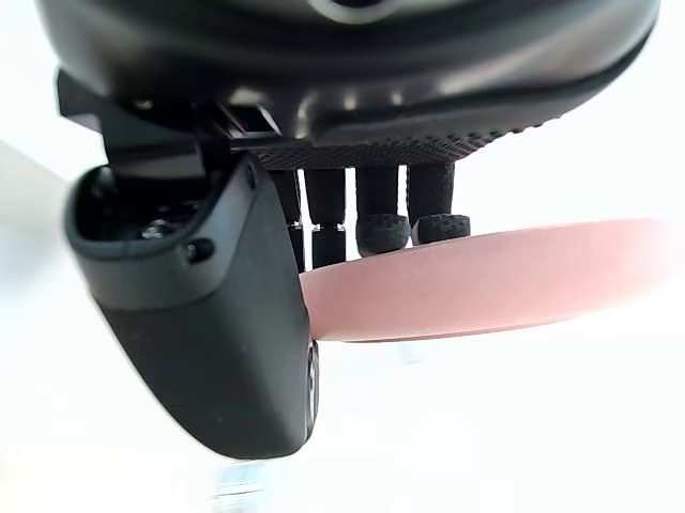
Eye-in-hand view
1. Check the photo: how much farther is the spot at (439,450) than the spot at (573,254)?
32.2 centimeters
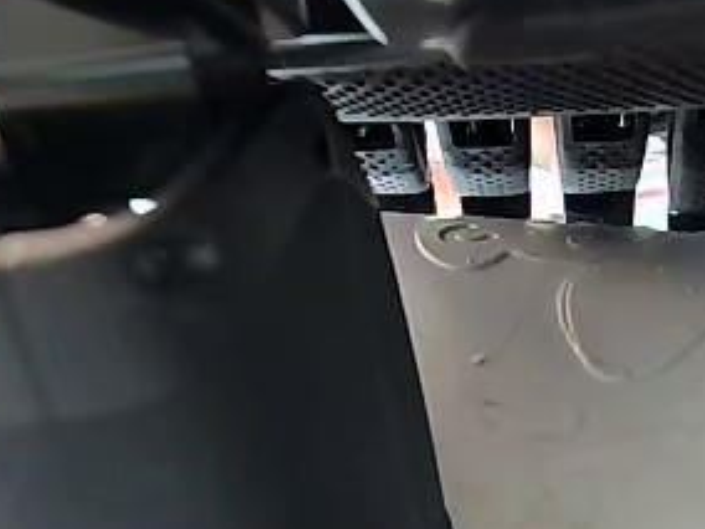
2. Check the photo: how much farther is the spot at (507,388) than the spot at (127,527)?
3.0 centimeters
